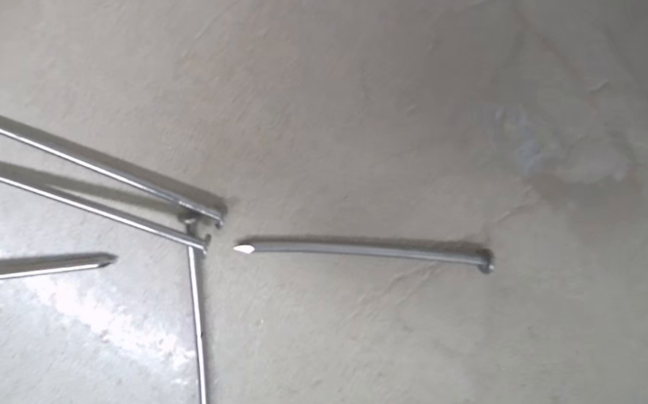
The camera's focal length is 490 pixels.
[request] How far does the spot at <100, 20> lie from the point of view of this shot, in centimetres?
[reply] 12.1cm
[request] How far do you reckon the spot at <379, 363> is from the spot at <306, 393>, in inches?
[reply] 1.0in
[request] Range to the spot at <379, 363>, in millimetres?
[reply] 173mm
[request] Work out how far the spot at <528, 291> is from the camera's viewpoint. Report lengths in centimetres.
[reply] 18.0cm
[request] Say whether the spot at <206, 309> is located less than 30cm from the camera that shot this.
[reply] yes
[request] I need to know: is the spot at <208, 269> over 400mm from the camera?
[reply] no
